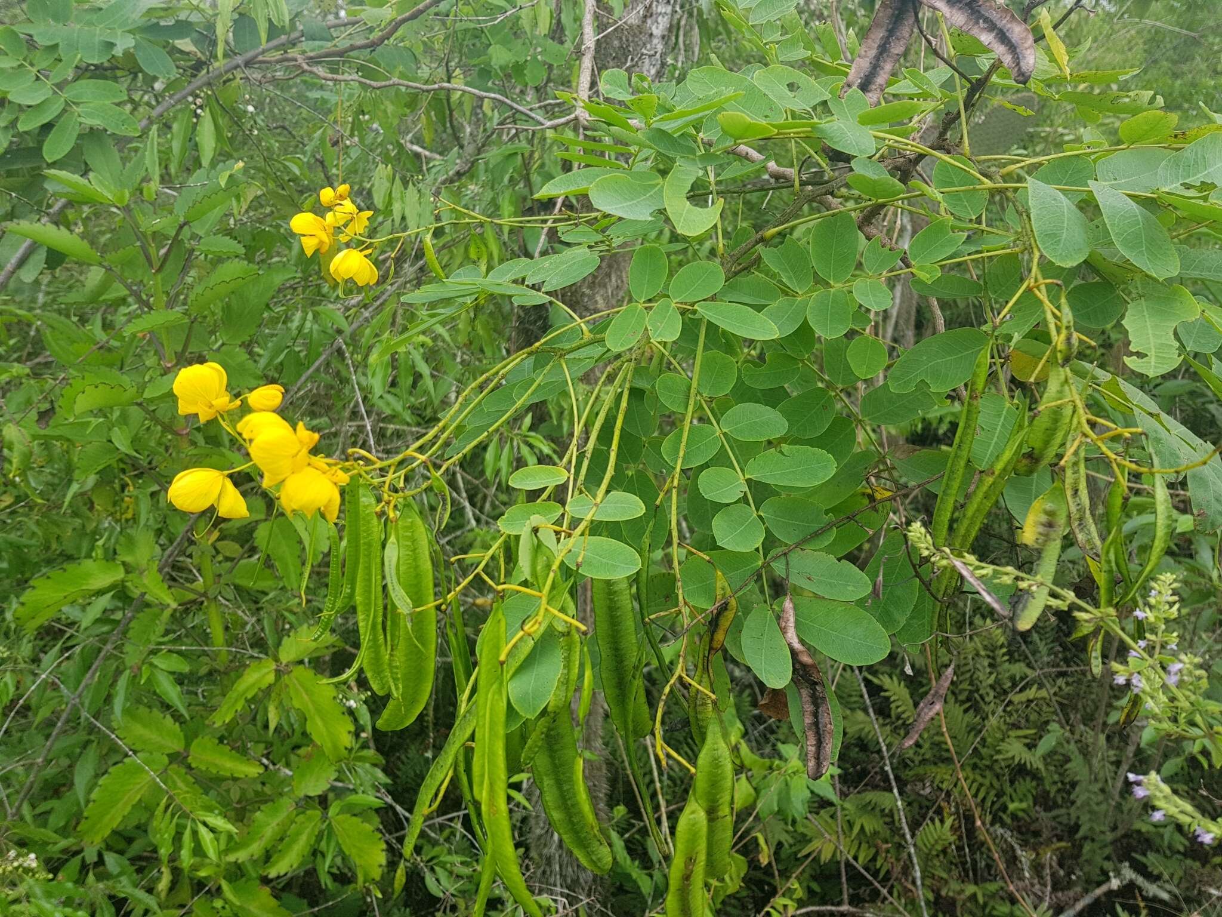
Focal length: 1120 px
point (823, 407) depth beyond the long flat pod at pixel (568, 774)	0.161 meters
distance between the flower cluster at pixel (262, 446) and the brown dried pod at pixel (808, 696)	0.270 meters
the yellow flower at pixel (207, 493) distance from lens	0.553 meters
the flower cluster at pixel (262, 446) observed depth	0.486 meters
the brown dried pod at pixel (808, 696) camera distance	0.515 meters
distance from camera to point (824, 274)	0.605 meters
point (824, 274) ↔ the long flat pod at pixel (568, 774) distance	0.302 meters
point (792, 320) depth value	0.593 meters
